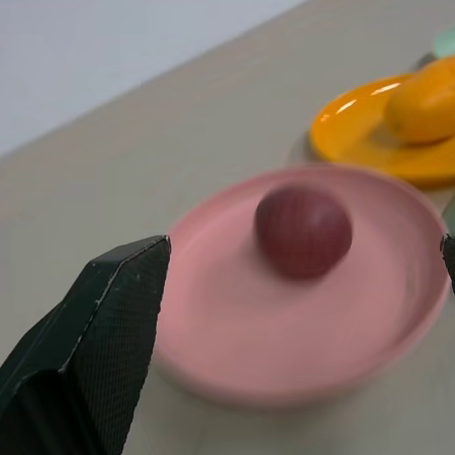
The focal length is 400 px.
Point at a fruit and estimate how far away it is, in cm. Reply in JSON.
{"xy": [302, 224], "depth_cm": 22.7}
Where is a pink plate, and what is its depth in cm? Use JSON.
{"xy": [253, 338], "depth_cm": 22.5}
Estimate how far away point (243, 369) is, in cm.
20.9
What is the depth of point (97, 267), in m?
0.075
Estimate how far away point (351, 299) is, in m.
0.230
